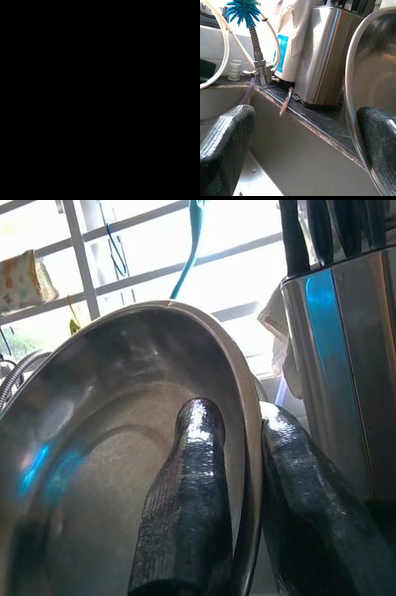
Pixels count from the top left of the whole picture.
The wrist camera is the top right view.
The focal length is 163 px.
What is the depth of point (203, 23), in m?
0.430
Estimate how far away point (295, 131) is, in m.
0.372
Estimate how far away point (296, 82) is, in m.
0.464
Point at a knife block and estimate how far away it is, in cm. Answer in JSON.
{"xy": [322, 57], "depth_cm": 38.3}
